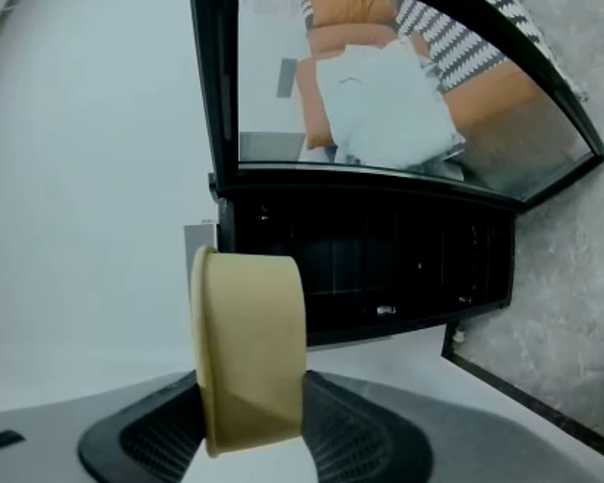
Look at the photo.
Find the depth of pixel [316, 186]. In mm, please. 431mm.
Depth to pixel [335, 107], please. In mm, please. 608mm.
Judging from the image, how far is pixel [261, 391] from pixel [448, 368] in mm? 1255mm.
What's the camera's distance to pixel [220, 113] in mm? 256mm.
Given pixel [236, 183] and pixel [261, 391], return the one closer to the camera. Pixel [261, 391].
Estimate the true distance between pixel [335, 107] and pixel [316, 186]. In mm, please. 338mm.
